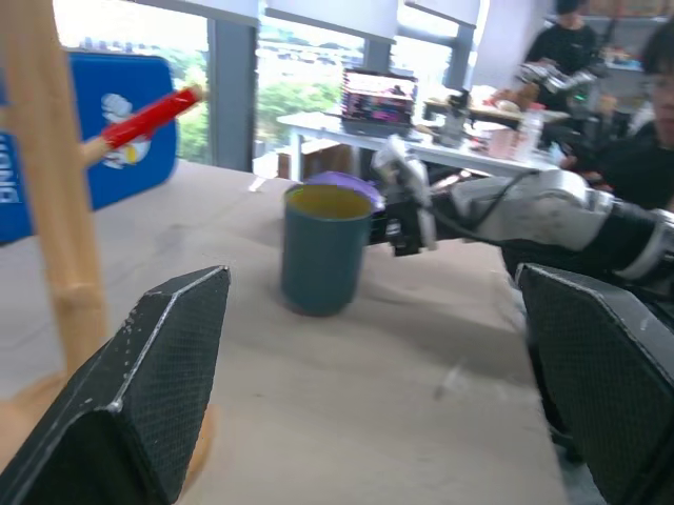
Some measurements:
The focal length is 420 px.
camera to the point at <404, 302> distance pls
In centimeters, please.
The point at <404, 302> sits about 39.7 cm away.
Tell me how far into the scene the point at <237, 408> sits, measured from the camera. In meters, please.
The point at <237, 408> sits about 0.257 m away.
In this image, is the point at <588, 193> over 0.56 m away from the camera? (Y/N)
N.
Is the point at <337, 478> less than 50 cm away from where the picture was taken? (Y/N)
Y.
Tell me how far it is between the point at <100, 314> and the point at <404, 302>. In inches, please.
It's about 10.8 in.
